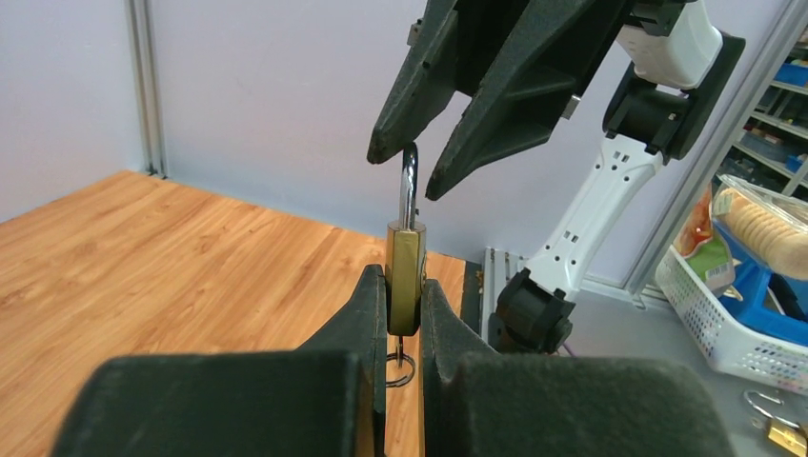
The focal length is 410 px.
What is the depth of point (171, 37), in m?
0.756
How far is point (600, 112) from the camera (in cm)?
69.0
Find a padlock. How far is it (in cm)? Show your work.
Location: (405, 256)
Edge pixels: (401, 336), (411, 143)
Span in pixels = sqrt((411 - 401)^2 + (336 - 143)^2) = 193 px
Real span ≈ 5.8 cm
Depth = focal length * real span / span in pixels = 410 * 5.8 / 193 = 12.3 cm
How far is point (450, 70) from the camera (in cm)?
14.4
